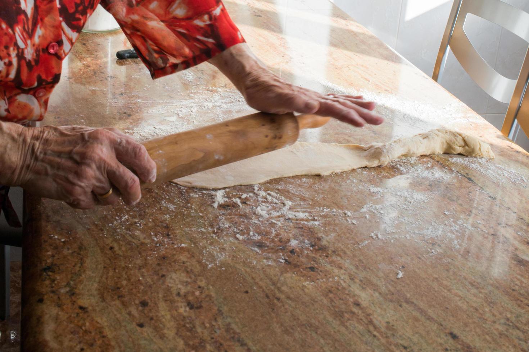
which farther the white container or the rolled dough: The white container
depth of the wooden rolling pin at pixel (226,142): 0.91 m
sensor-to-point at (187,291) distance: 0.79 m
direct distance the white container at pixel (100,21)–the wooden rolling pin at pixel (226,142): 0.57 m
camera range to the point at (420,218): 0.93 m
Euclidean distance the point at (187,291) to the rolled dough at pixel (334,158): 0.34 m
